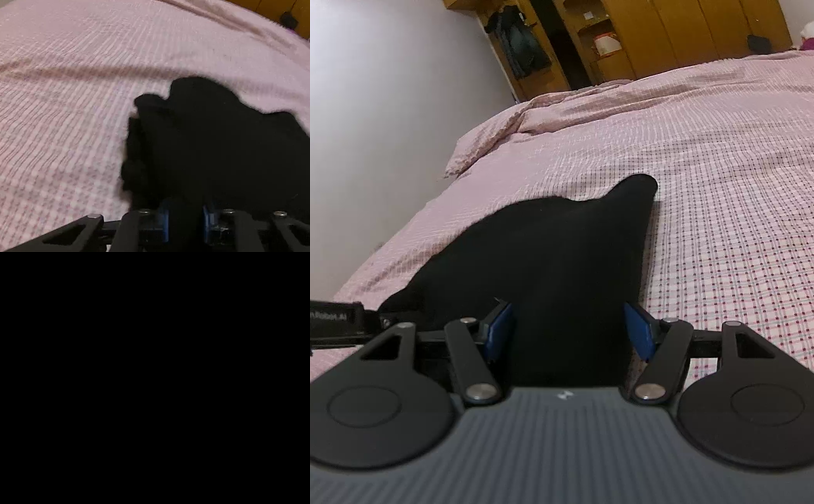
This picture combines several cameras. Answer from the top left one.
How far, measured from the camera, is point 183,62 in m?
0.384

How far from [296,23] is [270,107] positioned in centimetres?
264.7

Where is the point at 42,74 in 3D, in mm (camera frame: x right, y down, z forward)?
(-146, -67, 271)

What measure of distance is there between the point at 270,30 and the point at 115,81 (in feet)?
2.710

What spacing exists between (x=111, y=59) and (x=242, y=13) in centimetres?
76.6

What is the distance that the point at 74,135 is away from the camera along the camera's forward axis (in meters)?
0.219

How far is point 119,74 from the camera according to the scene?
0.307 meters

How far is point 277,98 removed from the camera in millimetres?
401

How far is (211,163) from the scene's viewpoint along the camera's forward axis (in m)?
0.174

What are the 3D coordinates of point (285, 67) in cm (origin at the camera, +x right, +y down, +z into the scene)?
(37.4, -18.0, 59.0)

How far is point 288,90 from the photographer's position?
436 mm

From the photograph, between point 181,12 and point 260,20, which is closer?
point 181,12

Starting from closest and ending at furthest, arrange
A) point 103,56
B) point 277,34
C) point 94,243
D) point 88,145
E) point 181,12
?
point 94,243, point 88,145, point 103,56, point 181,12, point 277,34

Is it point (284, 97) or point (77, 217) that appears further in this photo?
point (284, 97)

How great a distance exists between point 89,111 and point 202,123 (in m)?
0.126

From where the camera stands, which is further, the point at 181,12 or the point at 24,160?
the point at 181,12

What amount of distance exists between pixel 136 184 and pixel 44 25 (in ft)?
1.276

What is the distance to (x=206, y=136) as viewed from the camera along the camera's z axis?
194mm

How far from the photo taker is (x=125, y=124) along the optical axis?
24.8 centimetres

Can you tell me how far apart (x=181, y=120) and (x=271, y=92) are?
0.960 feet

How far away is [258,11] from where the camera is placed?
229.5cm

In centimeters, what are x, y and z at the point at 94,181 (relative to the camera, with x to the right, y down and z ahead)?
(-5.1, 4.5, 18.7)

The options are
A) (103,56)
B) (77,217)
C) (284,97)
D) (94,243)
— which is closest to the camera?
(94,243)
